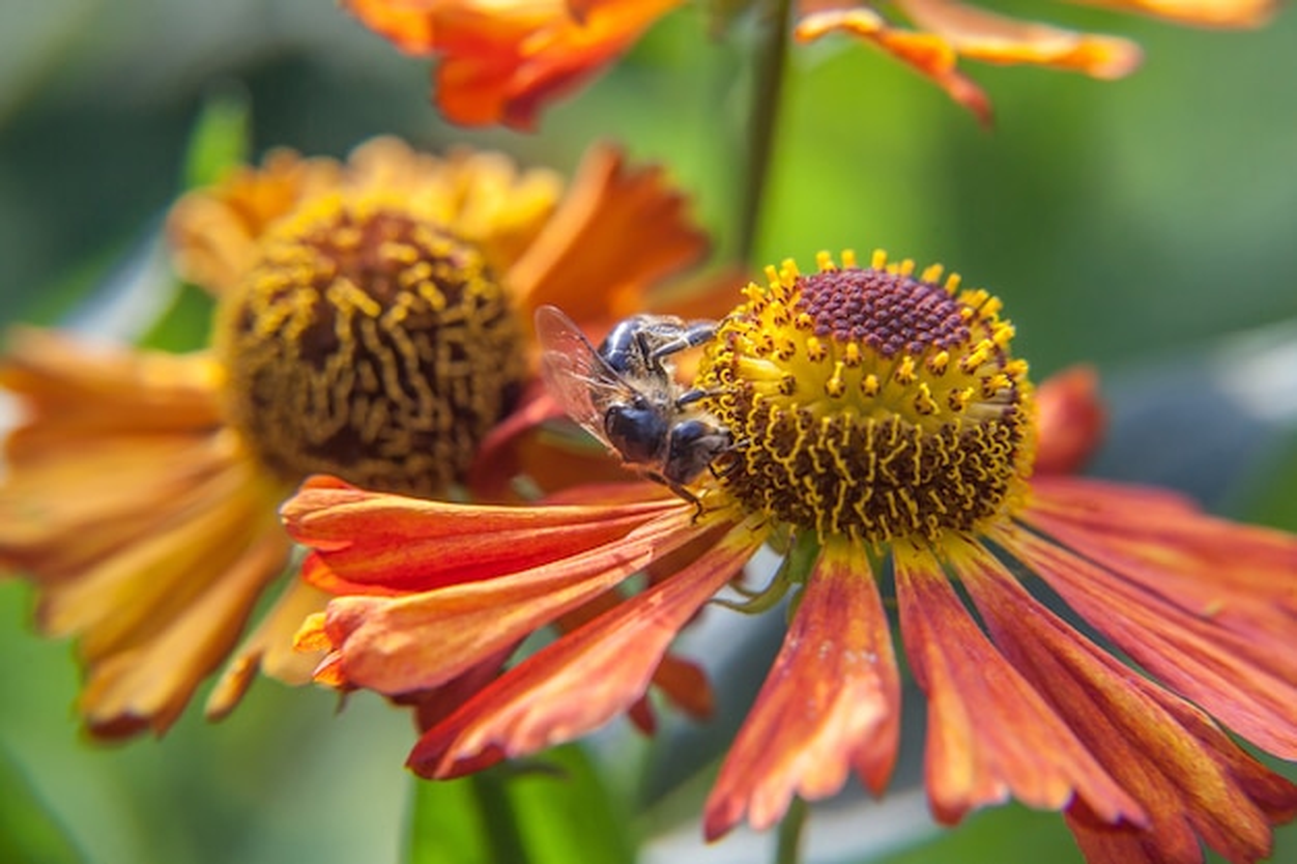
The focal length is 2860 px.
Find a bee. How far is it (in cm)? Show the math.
Location: (635, 392)
Edges: (541, 307), (709, 465)
Size in pixels = sqrt((709 - 541)^2 + (465 - 307)^2) = 231 px
Actual size: about 1.2 cm
Depth = focal length * actual size / size in pixels = 2860 * 1.2 / 231 = 14.9 cm
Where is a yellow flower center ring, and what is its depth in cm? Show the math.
Location: (873, 402)
Edges: (703, 361), (1034, 444)
Size in pixels = sqrt((1034 - 703)^2 + (444 - 361)^2) = 341 px
Actual size: about 1.8 cm
Depth = focal length * actual size / size in pixels = 2860 * 1.8 / 341 = 15.1 cm
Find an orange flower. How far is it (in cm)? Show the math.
Location: (856, 527)
Edges: (293, 527), (1295, 626)
Size in pixels = sqrt((1295 - 293)^2 + (626 - 527)^2) = 1007 px
Actual size: about 5.1 cm
Depth = focal length * actual size / size in pixels = 2860 * 5.1 / 1007 = 14.5 cm
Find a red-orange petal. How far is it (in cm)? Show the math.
Location: (444, 537)
Edges: (295, 537), (680, 504)
Size in pixels = sqrt((680 - 295)^2 + (537 - 504)^2) = 386 px
Actual size: about 1.9 cm
Depth = focal length * actual size / size in pixels = 2860 * 1.9 / 386 = 14.1 cm
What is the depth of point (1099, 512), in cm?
16.5
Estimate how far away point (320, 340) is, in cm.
16.8
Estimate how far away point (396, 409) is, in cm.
16.7
